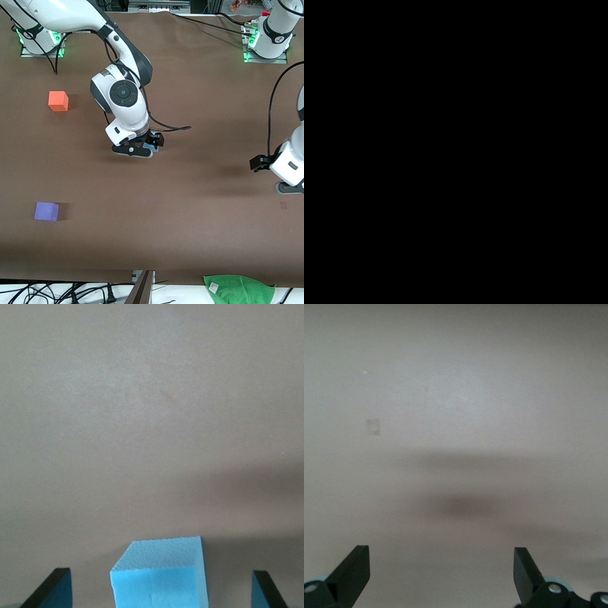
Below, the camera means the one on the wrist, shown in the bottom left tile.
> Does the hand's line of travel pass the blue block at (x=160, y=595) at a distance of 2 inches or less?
yes
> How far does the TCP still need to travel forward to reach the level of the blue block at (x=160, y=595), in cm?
3.1 centimeters
